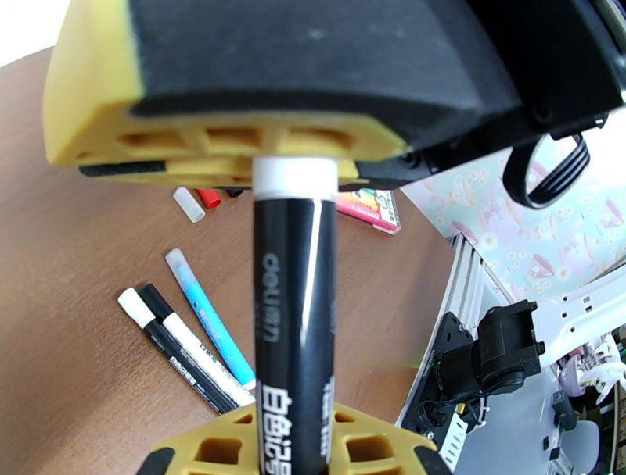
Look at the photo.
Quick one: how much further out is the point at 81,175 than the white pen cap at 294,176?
21.9 cm

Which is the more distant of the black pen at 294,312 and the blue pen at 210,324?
the blue pen

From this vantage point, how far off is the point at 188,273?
26.9 cm

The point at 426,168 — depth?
6.8 cm

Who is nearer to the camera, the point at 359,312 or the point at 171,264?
the point at 171,264

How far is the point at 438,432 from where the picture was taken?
31.1 cm

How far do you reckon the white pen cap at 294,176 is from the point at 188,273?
24.1 cm

